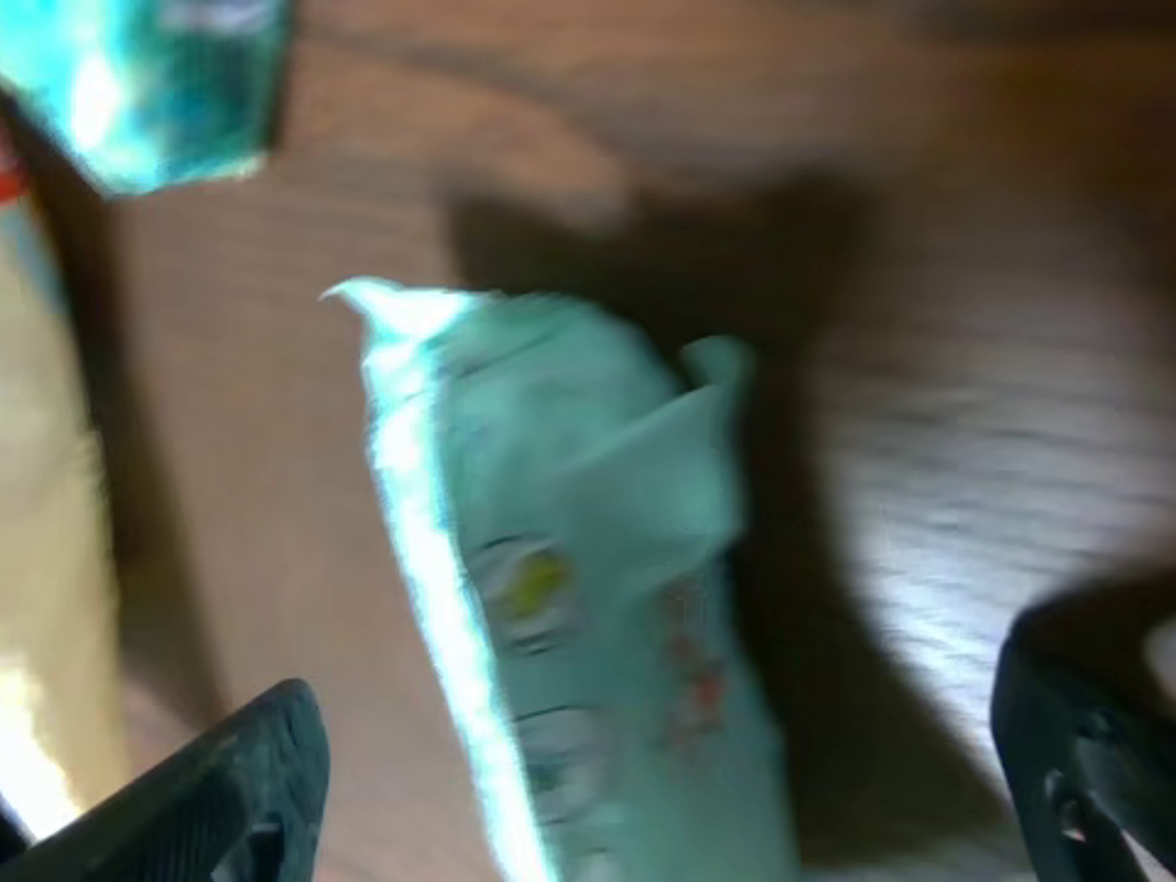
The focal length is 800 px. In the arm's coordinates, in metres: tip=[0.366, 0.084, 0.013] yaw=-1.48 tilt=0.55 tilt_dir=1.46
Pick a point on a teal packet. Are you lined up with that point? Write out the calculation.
Teal packet: pixel (554, 464)
Going straight down, the gripper lands at: (635, 729)
Offset right in the image ≈ -0.010 m
Offset up in the image ≈ 0.032 m
Image right, in the arm's axes = (cos(yaw), sin(yaw)) = (cos(-1.48), sin(-1.48)) = (0.091, -0.996)
Image up, in the arm's axes = (-sin(yaw), cos(yaw)) = (0.996, 0.091)
Move = offset right × image right + offset up × image up = -0.010 × (0.091, -0.996) + 0.032 × (0.996, 0.091) = (0.031, 0.013) m
New position = tip + move = (0.366, 0.084) + (0.031, 0.013) = (0.397, 0.097) m
Distance to move = √(0.031² + 0.013²) = 0.034 m
Lined up (within 0.02 m)? 0.034 ≥ 0.02, so no
